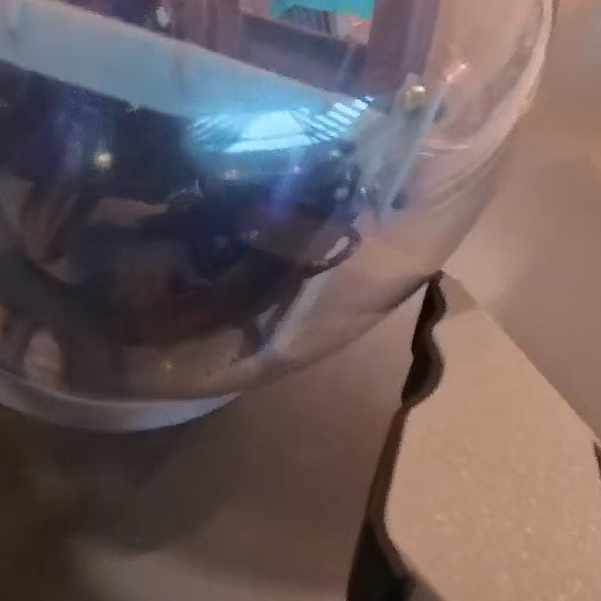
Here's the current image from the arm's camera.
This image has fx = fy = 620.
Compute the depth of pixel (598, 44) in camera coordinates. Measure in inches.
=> That's 16.2 in.
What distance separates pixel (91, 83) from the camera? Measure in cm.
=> Maybe 7.2 cm.
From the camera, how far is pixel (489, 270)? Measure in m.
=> Around 0.270 m.
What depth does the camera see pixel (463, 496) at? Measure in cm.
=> 8.3 cm or so.
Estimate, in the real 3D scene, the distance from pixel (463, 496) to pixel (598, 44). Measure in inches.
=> That's roughly 15.5 in.
